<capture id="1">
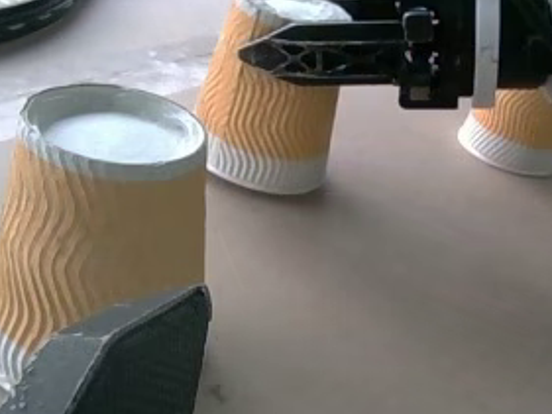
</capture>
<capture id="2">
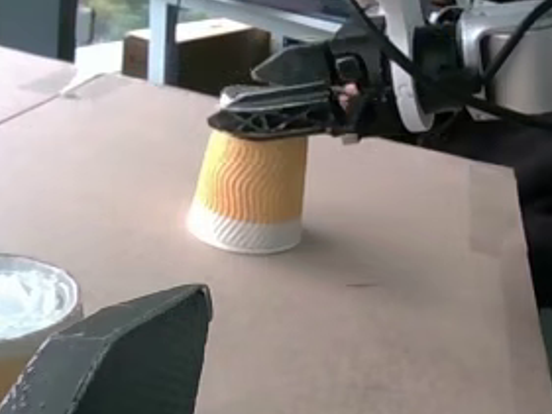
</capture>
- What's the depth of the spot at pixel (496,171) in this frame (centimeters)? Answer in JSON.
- {"answer_cm": 68.7}
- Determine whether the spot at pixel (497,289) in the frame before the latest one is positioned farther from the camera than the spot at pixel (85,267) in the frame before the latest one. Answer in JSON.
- {"answer": true}
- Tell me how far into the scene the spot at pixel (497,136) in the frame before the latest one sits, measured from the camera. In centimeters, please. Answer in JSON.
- {"answer_cm": 47.6}
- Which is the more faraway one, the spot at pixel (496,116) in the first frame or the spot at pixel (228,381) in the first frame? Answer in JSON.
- {"answer": "spot at pixel (496,116) in the first frame"}
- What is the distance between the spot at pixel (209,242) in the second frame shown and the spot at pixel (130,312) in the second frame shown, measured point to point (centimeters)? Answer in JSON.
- {"answer_cm": 37.8}
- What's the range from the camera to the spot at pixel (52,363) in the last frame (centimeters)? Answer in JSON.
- {"answer_cm": 7.5}
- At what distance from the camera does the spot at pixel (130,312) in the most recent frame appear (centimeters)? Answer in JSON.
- {"answer_cm": 8.5}
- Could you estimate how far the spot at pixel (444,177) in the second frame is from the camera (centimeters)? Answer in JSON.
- {"answer_cm": 64.6}
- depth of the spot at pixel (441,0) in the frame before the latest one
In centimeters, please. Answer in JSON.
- {"answer_cm": 31.8}
